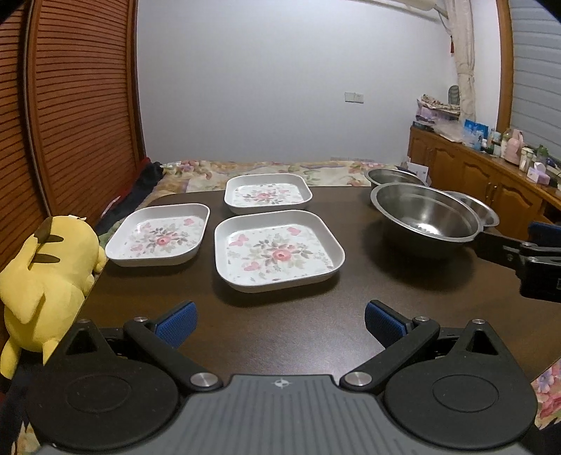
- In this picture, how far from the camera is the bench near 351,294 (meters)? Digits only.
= 0.275
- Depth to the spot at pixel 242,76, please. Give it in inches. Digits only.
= 71.4
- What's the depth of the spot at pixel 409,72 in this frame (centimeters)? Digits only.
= 180.9
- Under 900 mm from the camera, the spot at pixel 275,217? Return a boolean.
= True
